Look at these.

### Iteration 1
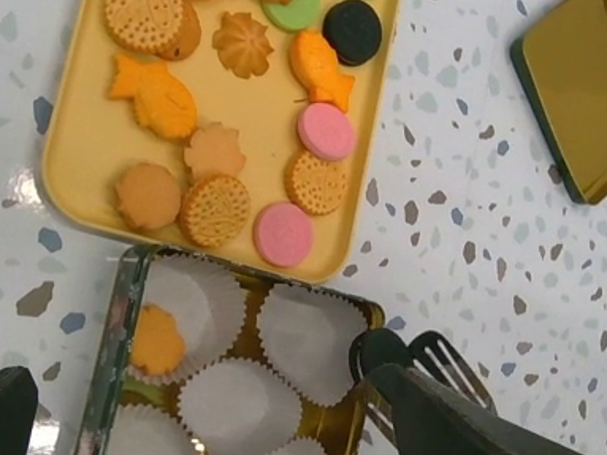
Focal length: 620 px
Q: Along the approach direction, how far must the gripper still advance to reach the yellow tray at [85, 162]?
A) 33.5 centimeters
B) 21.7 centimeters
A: B)

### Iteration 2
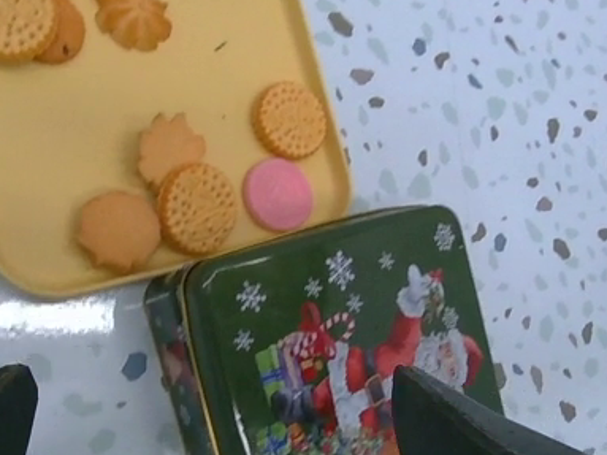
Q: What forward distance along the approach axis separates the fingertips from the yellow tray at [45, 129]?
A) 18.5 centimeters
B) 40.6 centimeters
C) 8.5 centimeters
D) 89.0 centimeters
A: A)
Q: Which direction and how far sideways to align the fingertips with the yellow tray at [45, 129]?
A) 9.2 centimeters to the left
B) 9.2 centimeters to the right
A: A)
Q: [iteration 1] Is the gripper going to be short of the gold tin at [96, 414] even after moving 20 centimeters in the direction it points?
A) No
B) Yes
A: A)
